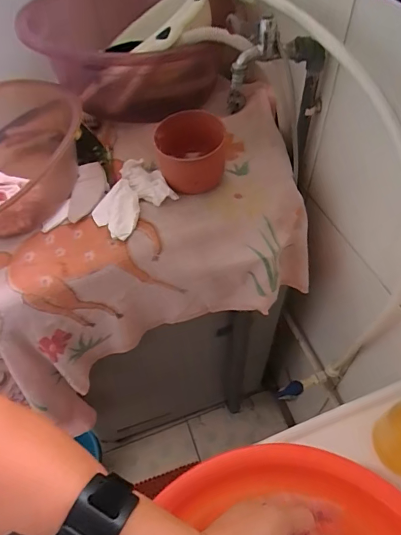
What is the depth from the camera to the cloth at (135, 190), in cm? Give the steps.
Edges: (95, 224), (161, 173)
True size across the view ≈ 12.5 cm
Apparent size = √((161 - 95)² + (224 - 173)²) = 83 px
Focal length ≈ 390 px
Depth = focal length × true size / apparent size = 390 × 12.5 / 83 = 58.7 cm
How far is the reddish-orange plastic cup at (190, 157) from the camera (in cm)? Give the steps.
Edges: (189, 110), (189, 194)
True size across the view ≈ 12.5 cm
Apparent size = 194 - 110 = 84 px
Depth = focal length × true size / apparent size = 390 × 12.5 / 84 = 58.0 cm
